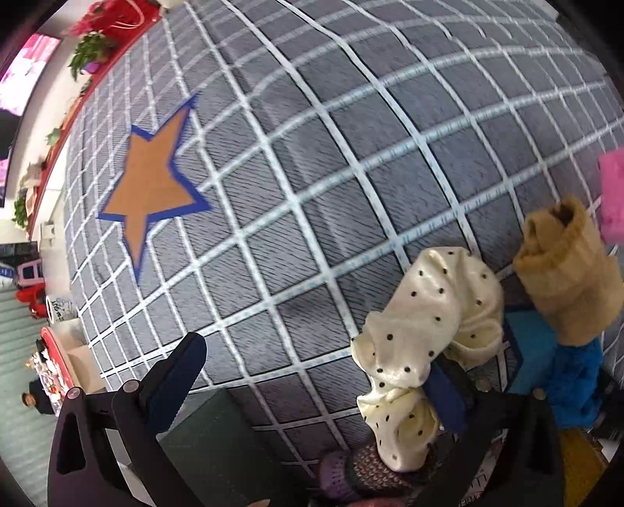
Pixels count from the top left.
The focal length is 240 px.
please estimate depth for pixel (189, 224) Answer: Roughly 13.7 centimeters
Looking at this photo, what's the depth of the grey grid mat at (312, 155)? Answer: Roughly 11.3 centimeters
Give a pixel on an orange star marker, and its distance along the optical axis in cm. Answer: (152, 187), 14.5 centimeters
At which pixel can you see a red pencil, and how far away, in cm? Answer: There isn't a red pencil in this view.
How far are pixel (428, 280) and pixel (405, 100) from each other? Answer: Roughly 9.5 centimeters
